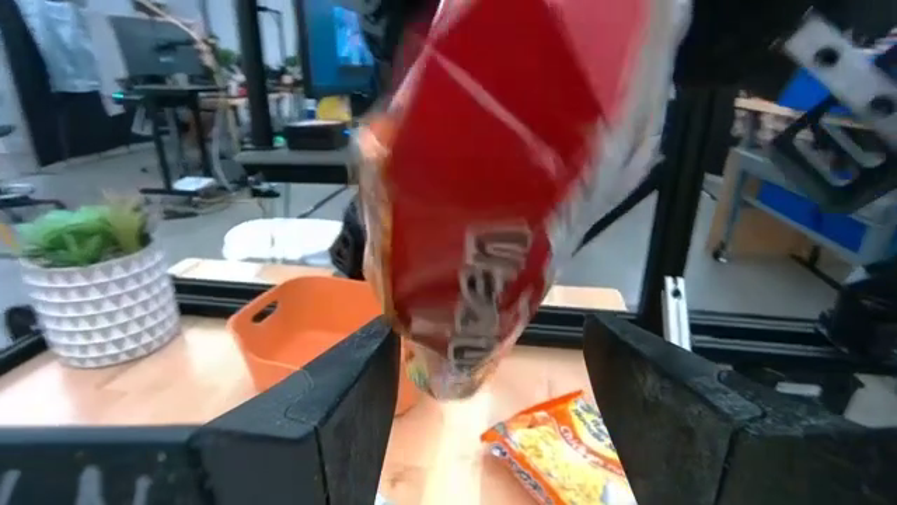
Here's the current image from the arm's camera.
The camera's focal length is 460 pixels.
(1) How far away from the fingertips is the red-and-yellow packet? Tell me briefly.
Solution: The gap is 31.0 cm.
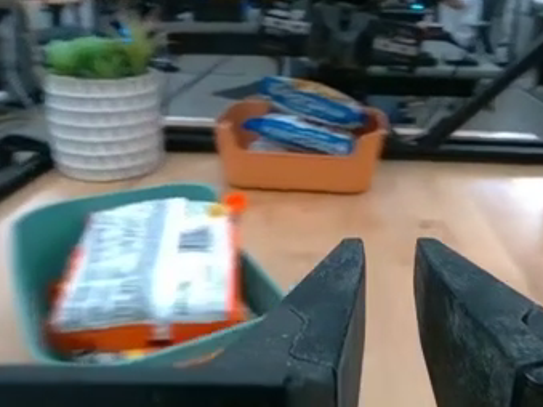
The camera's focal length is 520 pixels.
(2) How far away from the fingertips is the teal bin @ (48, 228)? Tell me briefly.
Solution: The gap is 33.9 cm.
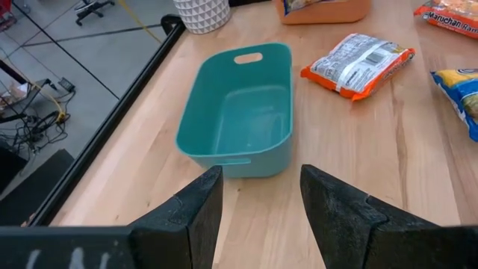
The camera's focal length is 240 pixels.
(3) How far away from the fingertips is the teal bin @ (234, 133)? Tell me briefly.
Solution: The gap is 28.1 cm.
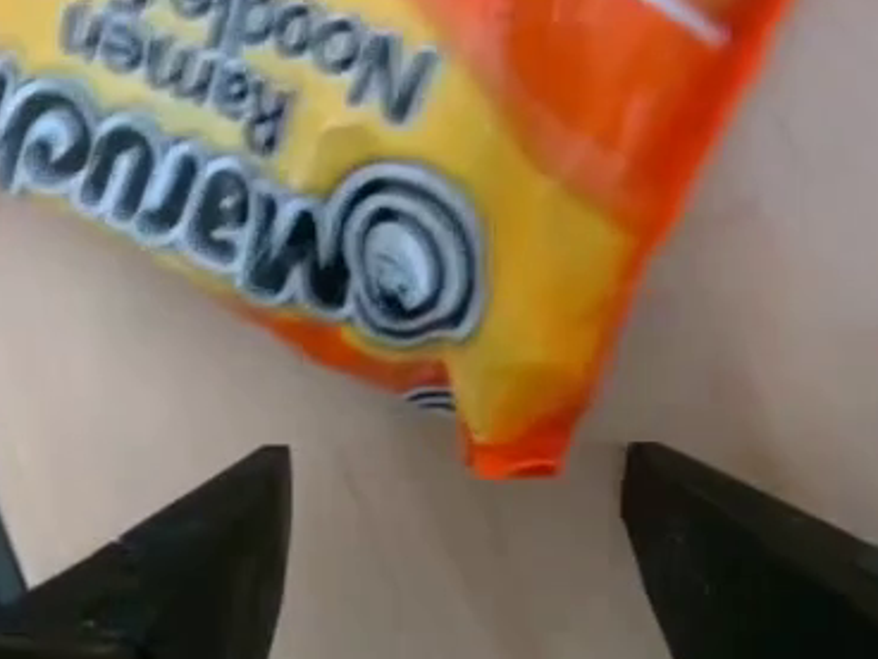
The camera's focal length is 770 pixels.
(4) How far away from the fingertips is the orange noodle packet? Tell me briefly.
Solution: The gap is 5.1 cm.
